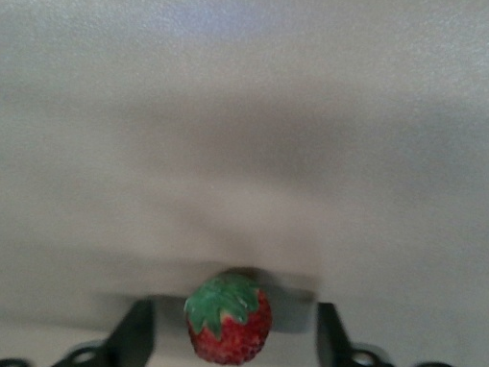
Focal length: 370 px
The breadth of the strawberry seen at (227, 310) is about 3.0 cm.
